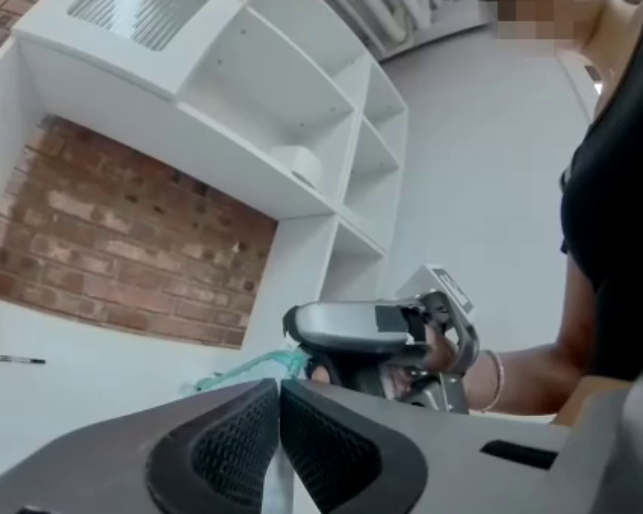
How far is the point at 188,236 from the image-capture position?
1.899 ft

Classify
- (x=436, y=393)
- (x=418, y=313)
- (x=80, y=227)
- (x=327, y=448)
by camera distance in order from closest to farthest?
(x=327, y=448), (x=436, y=393), (x=418, y=313), (x=80, y=227)

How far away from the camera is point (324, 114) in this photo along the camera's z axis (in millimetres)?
650

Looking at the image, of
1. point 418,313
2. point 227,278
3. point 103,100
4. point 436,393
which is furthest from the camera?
point 227,278

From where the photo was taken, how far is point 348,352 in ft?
0.481

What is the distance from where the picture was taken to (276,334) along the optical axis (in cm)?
55.5

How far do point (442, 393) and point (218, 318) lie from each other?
0.669 m

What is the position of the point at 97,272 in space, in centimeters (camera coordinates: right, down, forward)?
(-54.3, 3.4, 39.7)

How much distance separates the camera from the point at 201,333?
62.0 cm

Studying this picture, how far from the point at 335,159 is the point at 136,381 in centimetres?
73.6

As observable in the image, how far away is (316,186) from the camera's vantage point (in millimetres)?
501

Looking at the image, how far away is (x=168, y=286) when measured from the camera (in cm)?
54.1

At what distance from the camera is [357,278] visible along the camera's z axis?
78.2 centimetres

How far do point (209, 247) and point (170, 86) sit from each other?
463 mm

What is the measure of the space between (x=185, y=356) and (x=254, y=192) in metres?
0.467

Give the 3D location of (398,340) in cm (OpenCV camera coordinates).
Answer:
(5.2, 5.5, 14.7)

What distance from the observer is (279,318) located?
56.8 centimetres

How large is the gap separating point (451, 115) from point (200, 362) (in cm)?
146.5

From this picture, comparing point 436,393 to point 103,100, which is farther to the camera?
point 103,100

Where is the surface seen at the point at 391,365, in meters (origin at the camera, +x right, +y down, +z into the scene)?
(0.060, 0.088, 0.179)

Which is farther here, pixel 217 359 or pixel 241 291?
pixel 241 291

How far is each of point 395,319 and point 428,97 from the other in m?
1.431

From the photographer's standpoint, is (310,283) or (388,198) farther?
(388,198)
